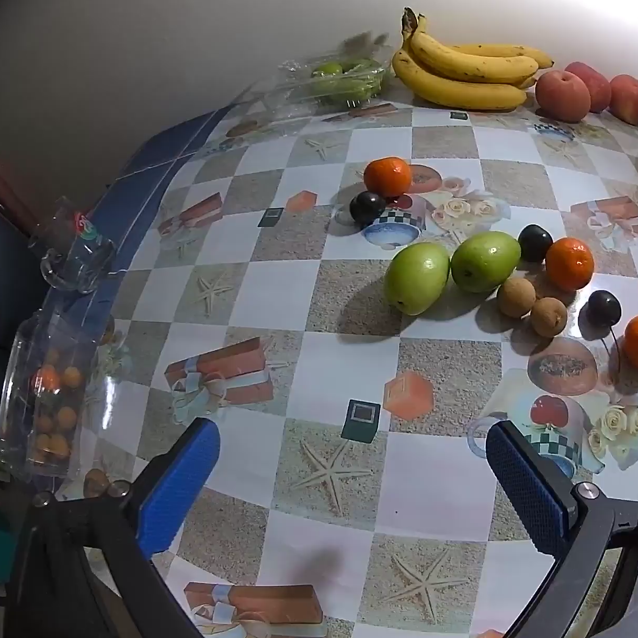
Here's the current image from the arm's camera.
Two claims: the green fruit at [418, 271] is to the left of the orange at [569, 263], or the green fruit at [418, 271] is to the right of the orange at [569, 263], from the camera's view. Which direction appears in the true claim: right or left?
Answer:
left
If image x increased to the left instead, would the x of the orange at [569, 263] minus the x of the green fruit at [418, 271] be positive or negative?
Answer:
negative
